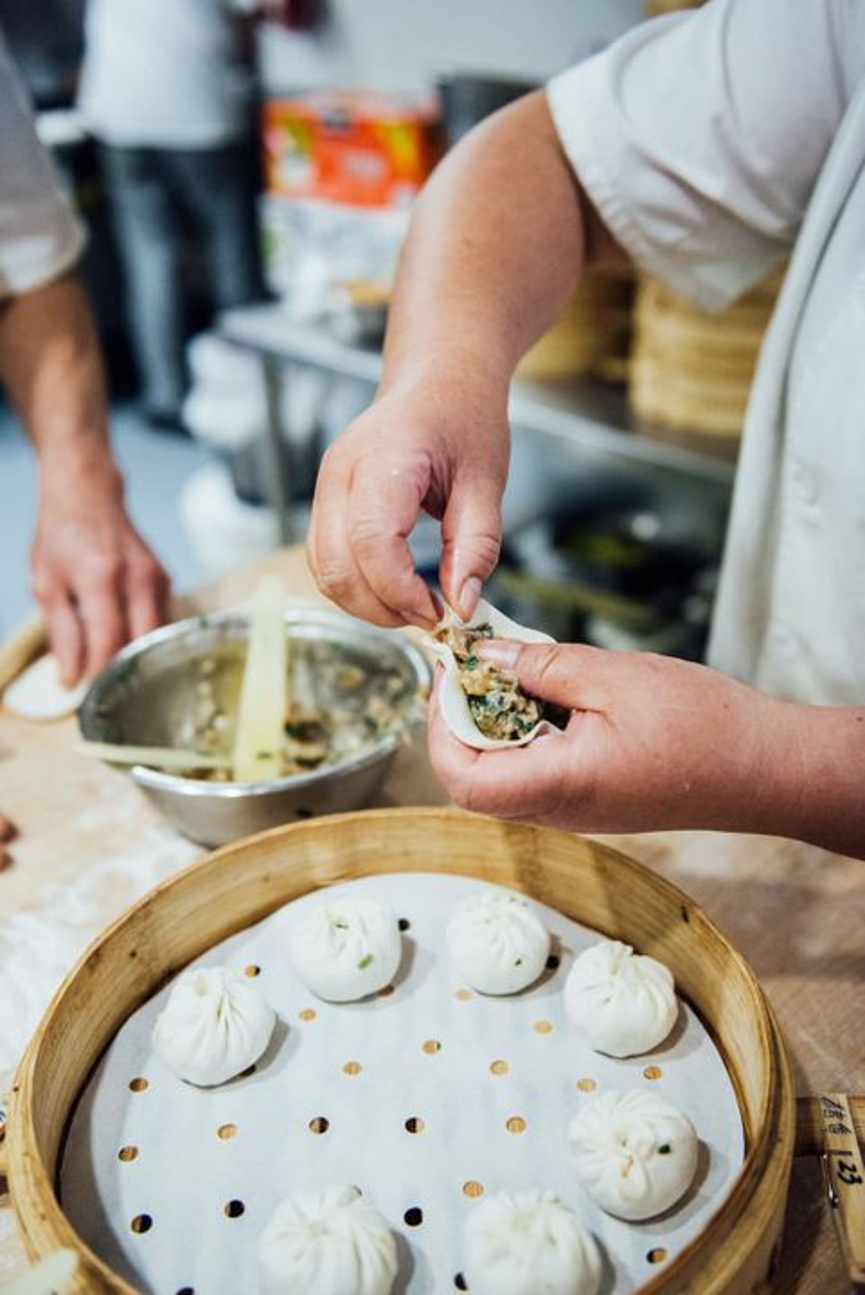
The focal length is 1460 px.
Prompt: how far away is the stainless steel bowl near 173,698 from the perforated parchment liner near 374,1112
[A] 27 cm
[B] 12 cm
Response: A

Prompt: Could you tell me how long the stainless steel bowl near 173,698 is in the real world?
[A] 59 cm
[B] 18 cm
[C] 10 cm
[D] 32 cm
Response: B

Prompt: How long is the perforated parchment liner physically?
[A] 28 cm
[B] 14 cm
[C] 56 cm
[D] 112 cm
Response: A

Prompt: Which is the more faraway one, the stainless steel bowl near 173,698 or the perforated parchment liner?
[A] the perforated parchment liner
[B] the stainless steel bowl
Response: B

